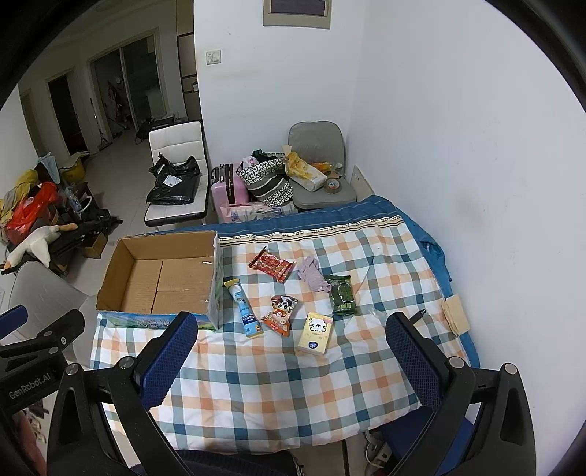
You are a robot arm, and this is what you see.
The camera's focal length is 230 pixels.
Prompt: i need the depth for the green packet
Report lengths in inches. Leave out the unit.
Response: 22.8

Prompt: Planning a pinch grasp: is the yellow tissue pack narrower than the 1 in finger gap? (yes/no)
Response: No

